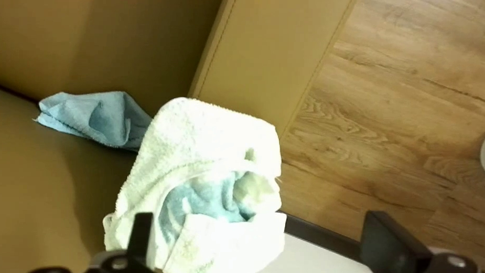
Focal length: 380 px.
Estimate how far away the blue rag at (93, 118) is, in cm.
62.5
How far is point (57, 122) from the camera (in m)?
0.629
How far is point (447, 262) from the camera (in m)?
0.111
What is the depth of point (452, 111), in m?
1.036
